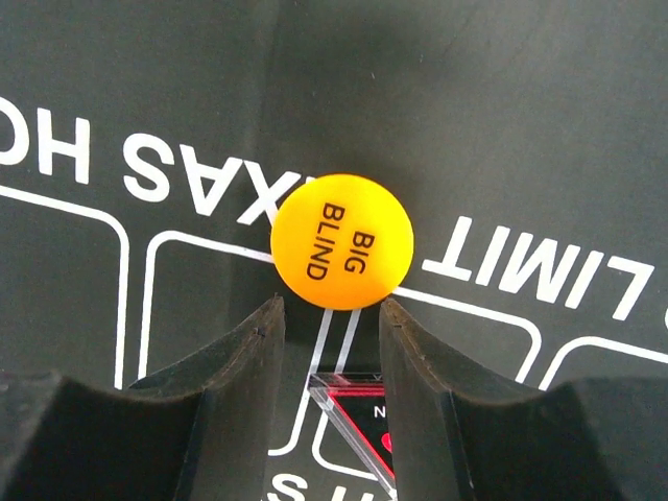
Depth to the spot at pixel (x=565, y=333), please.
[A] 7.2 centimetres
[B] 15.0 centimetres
B
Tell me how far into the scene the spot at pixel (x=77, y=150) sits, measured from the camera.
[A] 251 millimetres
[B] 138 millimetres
B
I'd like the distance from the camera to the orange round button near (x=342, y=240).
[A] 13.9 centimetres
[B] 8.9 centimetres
A
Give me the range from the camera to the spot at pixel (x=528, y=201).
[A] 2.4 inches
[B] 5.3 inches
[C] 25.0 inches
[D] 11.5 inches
B
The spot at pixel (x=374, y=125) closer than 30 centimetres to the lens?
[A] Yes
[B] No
A
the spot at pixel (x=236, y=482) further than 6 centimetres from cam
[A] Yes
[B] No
A
